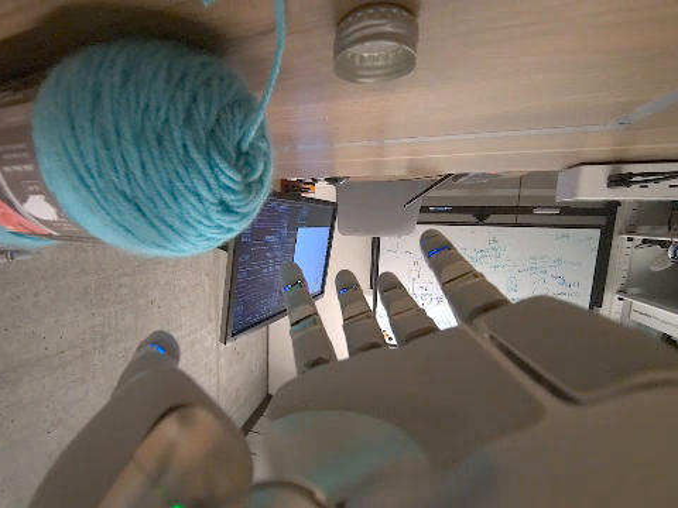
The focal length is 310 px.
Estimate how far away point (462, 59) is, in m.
0.17
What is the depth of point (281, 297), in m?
1.03
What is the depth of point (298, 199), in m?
0.99
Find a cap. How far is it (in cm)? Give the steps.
Position in the image: (377, 41)
Edges: (334, 41), (417, 41)
Size in the image = 417 - 334 = 83 px
Actual size: about 3.5 cm
Distance = focal length * actual size / size in the image = 310 * 3.5 / 83 = 13.1 cm
